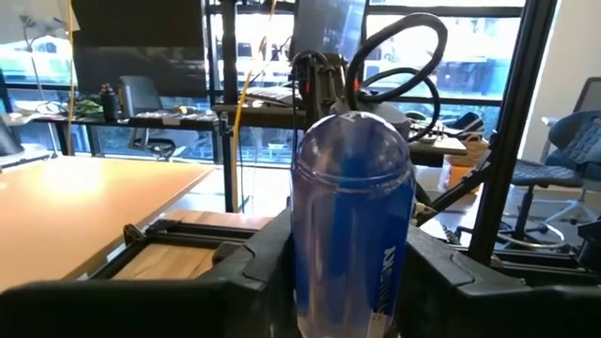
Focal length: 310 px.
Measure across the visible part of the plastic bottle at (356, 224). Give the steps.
Physical span ≈ 2.9 cm
Opposite edges: (291, 224), (408, 224)
Span in the image = 408 - 291 = 117 px
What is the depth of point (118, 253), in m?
0.643
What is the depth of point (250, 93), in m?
1.025
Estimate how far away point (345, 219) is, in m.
0.068
